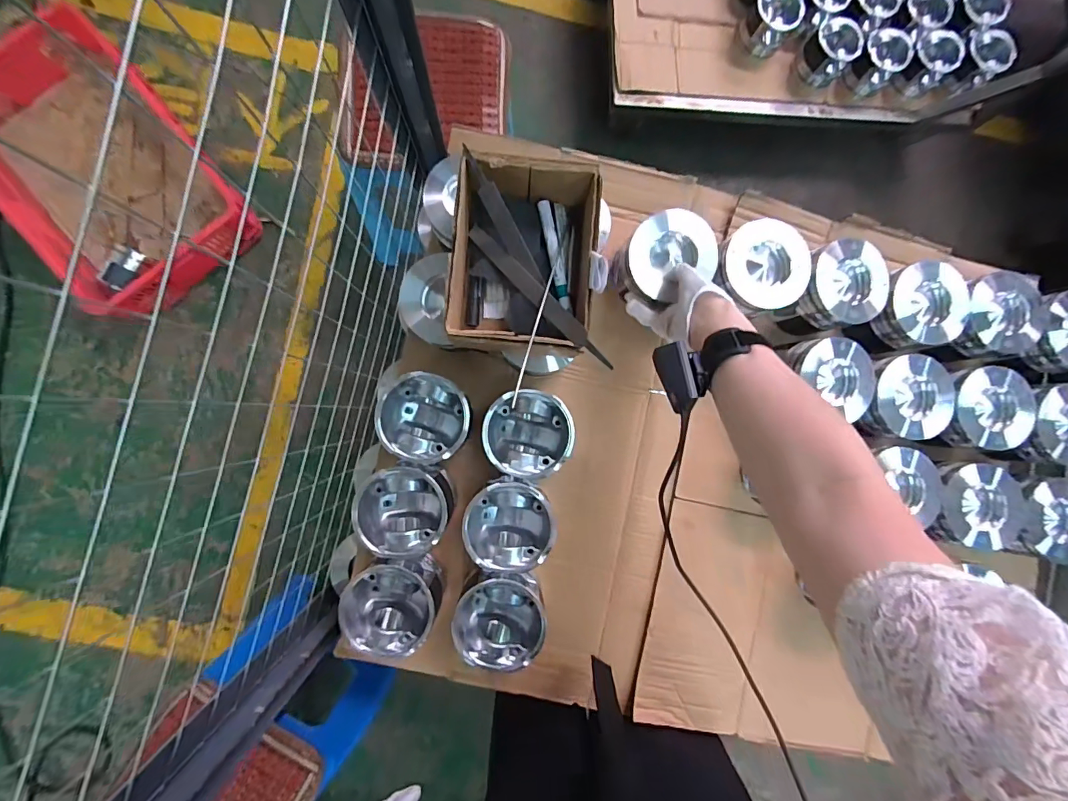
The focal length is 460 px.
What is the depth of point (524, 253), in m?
0.472
